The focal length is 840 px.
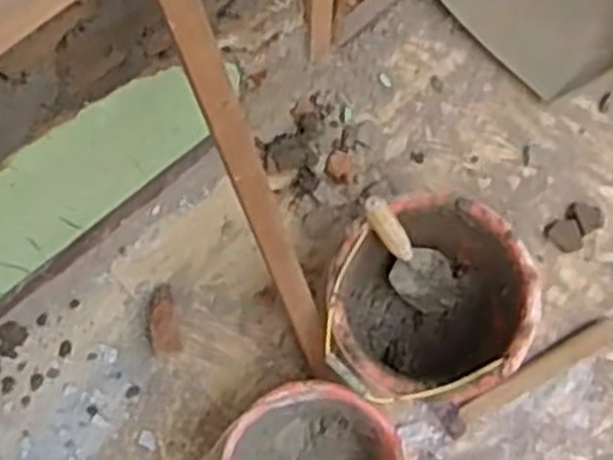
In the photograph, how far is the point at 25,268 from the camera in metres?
1.295

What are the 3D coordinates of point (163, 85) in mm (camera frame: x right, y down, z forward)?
(-193, -194, 1121)

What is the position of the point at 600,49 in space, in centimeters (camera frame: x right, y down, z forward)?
(52.5, -32.2, 152.2)

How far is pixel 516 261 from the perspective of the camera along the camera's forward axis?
4.081 feet

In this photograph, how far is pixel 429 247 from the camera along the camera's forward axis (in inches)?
53.48

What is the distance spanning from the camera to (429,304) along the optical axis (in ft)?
4.511

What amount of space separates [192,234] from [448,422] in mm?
528

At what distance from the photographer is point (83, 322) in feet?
4.598

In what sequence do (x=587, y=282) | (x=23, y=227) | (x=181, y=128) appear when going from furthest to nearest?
(x=587, y=282) > (x=181, y=128) > (x=23, y=227)

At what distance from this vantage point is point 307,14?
1.239m

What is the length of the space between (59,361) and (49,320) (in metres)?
0.074

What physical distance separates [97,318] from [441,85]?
2.407 feet

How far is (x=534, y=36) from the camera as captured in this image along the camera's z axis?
1537 millimetres

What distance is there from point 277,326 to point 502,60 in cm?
63.1

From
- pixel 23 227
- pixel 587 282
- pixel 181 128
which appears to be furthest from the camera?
pixel 587 282

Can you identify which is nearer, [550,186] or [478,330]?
[478,330]

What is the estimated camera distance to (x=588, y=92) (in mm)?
1511

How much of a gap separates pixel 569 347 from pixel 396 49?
1.980ft

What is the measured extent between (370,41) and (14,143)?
763 millimetres

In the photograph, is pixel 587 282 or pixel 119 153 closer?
pixel 119 153

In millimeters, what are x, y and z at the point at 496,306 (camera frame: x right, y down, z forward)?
(292, 117, 1305)

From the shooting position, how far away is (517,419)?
1.373m
